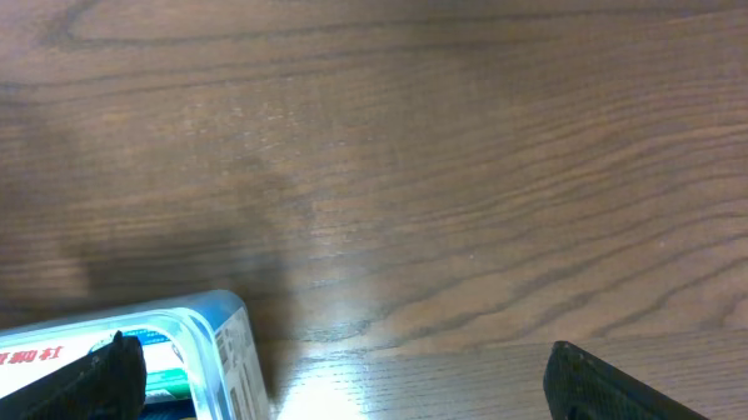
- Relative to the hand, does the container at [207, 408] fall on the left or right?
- left
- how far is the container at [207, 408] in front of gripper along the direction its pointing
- about 0.051 meters
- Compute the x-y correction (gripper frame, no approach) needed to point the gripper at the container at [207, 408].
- left 0.059 meters, down 0.072 meters
